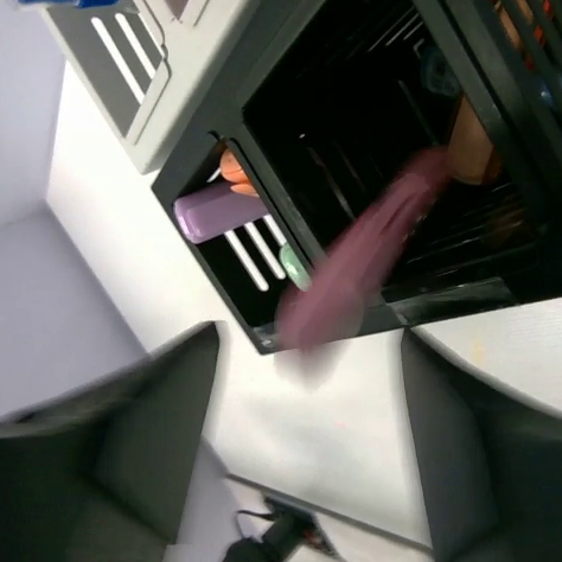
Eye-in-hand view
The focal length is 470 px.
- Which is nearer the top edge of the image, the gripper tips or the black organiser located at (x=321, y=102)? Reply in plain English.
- The black organiser located at (x=321, y=102) is nearer the top of the image than the gripper tips.
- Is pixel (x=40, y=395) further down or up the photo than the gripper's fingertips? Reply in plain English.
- Pixel (x=40, y=395) is further down in the photo.
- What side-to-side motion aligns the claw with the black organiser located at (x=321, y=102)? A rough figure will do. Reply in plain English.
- About 4 mm to the right.
